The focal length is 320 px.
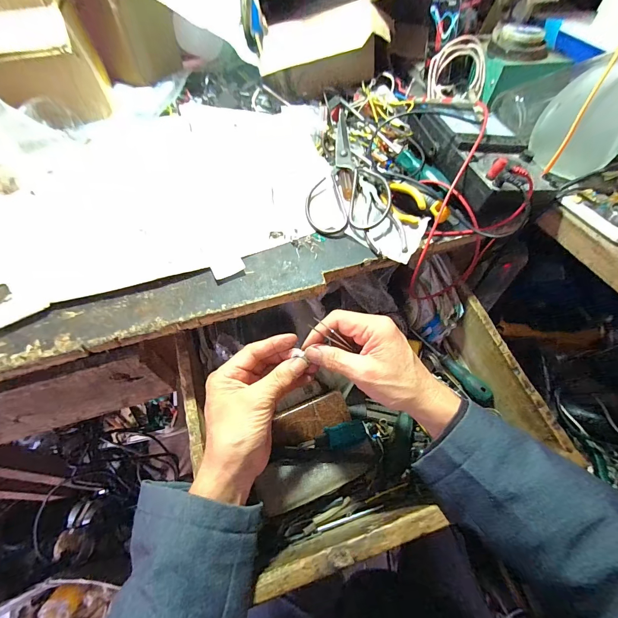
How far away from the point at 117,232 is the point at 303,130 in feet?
0.954

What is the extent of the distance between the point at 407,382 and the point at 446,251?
0.248 meters

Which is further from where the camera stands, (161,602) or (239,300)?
(239,300)

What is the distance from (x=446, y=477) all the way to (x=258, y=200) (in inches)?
14.62

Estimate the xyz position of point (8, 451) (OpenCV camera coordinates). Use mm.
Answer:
(-646, 306, 678)

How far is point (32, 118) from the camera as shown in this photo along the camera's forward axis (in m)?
0.423

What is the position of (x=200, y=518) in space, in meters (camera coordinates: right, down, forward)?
(-0.087, 0.169, 0.255)

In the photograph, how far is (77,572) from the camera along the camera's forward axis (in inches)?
29.97

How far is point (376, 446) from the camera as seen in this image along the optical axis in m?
0.428

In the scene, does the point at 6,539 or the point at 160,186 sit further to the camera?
the point at 6,539

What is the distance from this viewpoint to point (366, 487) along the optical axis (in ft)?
1.319

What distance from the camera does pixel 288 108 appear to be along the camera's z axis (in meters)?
0.461

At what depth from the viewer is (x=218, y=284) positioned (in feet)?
1.112

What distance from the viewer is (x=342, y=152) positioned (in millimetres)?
410

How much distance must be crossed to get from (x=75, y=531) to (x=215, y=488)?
833mm

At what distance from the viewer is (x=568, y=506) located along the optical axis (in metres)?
0.255

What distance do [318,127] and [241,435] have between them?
0.421 meters

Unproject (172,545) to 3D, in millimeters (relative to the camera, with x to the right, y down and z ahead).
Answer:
(-107, 185, 247)

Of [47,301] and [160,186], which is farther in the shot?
[160,186]

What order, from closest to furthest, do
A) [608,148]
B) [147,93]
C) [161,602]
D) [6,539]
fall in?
[161,602] → [608,148] → [147,93] → [6,539]

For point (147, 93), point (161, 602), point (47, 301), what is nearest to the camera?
point (161, 602)

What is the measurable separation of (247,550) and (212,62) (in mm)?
706

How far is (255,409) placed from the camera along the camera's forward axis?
28.7 cm
